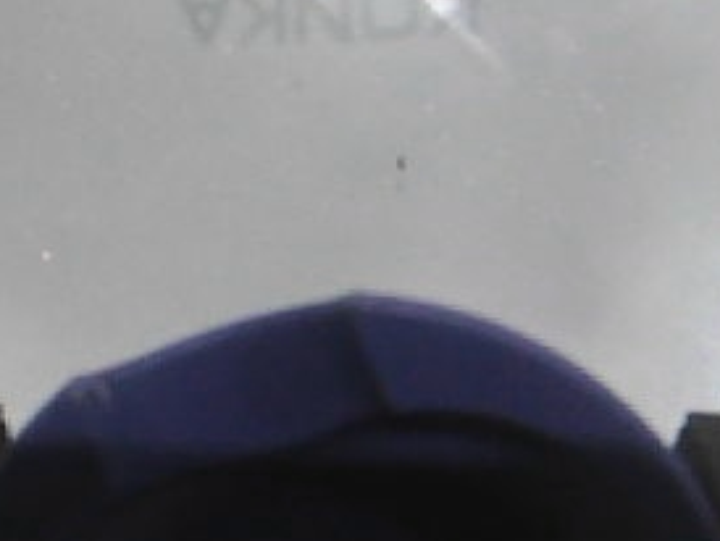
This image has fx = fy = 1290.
### What is the depth value of the spot at pixel <287, 274> in cm?
15.2 cm

### Is the spot at pixel <277, 518> less than 18 cm away from where the picture was taken?
Yes

### Check whether the distance from the camera to the spot at pixel <177, 53> exceeds 9.7 cm.
Yes

### Does the spot at pixel <206, 6> appear deeper in the image than the spot at pixel <461, 505>?
Yes

### Taking depth into account, what's the distance between the spot at pixel <248, 418> and the spot at pixel <287, 274> in cm?
6.1 cm

### Please tell me the depth of the spot at pixel <248, 418> as seen from the camera. (in cm)
9.2 cm

### How long would a straight line from the spot at pixel <177, 53> to the spot at pixel <461, 505> be in cm?
7.2 cm

### Measure the spot at pixel <164, 127> to the spot at pixel <206, 6>, straight line. (in cm)
1.5 cm

